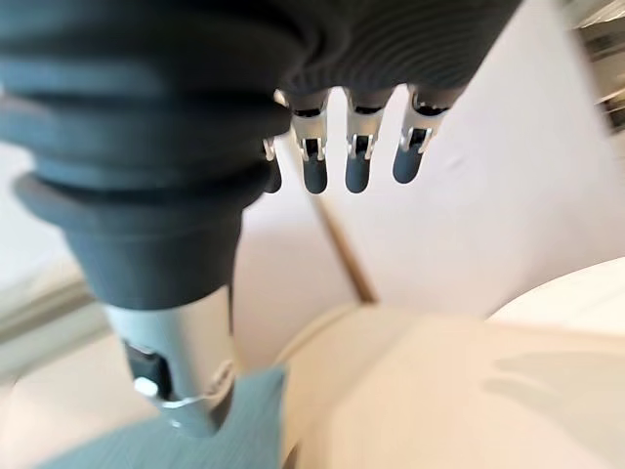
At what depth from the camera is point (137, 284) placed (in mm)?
67

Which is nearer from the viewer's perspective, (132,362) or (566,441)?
(132,362)

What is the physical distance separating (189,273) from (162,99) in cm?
3.9

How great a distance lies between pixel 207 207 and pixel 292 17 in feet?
0.117

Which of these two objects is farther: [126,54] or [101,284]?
[101,284]

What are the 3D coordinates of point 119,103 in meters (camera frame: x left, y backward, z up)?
(0.024, -0.042, 0.020)

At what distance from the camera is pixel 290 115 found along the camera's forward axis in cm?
7.2

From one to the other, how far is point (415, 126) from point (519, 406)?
0.646ft

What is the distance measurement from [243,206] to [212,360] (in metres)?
0.049

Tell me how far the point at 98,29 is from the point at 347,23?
0.044 metres

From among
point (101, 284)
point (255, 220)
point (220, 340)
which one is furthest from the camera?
point (255, 220)

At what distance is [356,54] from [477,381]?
264 millimetres

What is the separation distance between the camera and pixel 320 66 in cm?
7.1

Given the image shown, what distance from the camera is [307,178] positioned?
0.733ft

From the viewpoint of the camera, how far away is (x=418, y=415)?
24.1 cm

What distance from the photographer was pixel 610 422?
0.541ft

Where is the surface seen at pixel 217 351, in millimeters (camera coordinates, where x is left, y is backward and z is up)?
(23, -89, -29)

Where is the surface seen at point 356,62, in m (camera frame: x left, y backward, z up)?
(-0.014, -0.072, 0.044)

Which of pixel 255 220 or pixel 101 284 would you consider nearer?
pixel 101 284

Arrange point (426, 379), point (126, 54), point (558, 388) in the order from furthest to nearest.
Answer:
point (426, 379) → point (558, 388) → point (126, 54)

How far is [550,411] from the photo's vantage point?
0.193 meters

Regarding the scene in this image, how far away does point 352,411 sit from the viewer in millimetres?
277

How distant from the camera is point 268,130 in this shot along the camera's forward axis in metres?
0.064
